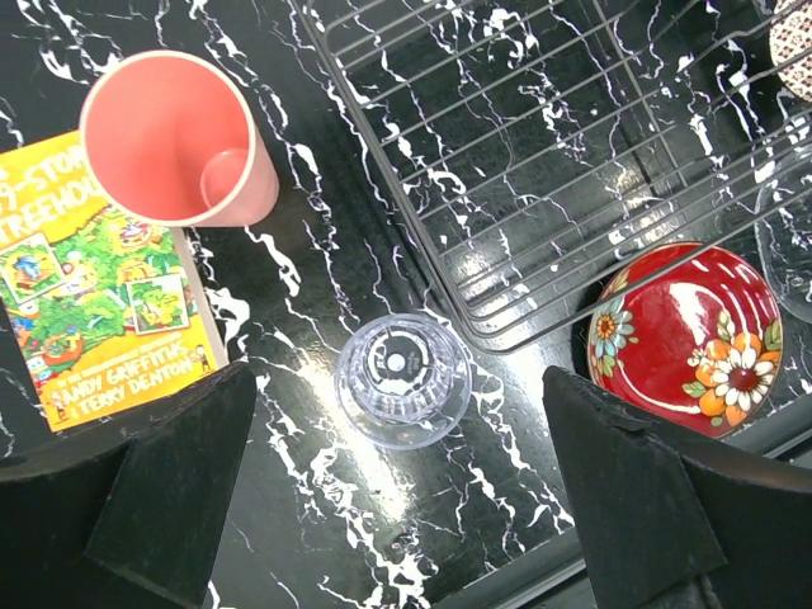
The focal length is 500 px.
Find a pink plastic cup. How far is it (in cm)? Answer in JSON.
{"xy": [175, 151], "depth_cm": 32.9}
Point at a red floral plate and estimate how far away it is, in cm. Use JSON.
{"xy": [687, 348], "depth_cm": 39.5}
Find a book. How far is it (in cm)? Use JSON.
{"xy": [103, 297], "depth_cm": 35.2}
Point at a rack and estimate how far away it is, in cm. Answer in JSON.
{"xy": [610, 108], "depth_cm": 38.7}
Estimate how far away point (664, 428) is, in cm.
9.6
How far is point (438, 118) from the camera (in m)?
0.380
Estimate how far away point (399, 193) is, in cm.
33.0
